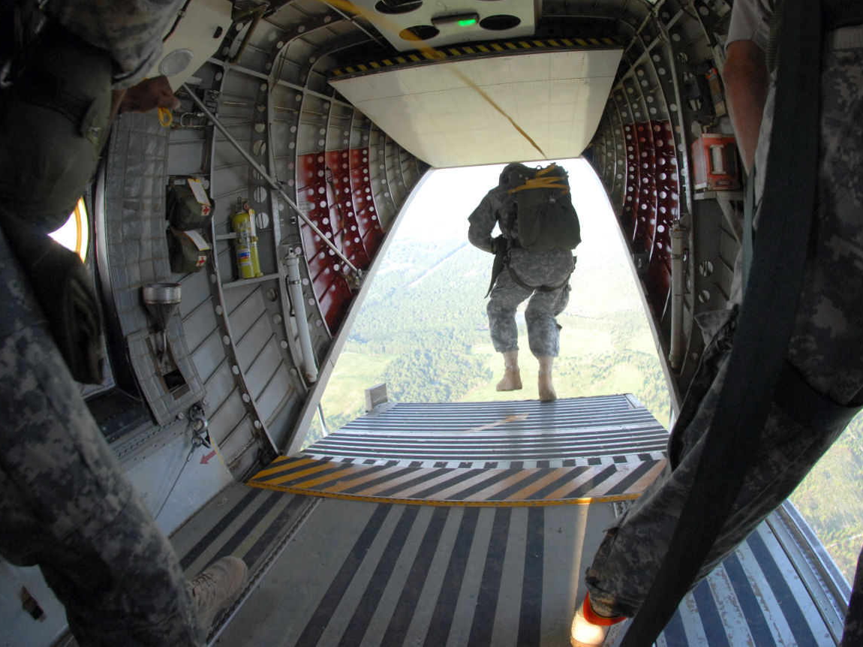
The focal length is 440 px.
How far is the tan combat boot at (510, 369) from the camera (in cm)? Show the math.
Endpoints: (509, 351), (509, 391)
Actual size ≈ 26.4 cm
Size in pixels = 391 − 351 = 40 px
Distance = focal length × actual size ÷ size in pixels = 440 × 26.4 ÷ 40 = 290.4 cm
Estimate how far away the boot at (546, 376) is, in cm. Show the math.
Endpoints: (544, 356), (548, 402)
Actual size ≈ 30.0 cm
Size in pixels = √((548 − 544)² + (402 − 356)²) = 46 px
Distance = focal length × actual size ÷ size in pixels = 440 × 30.0 ÷ 46 = 287.0 cm
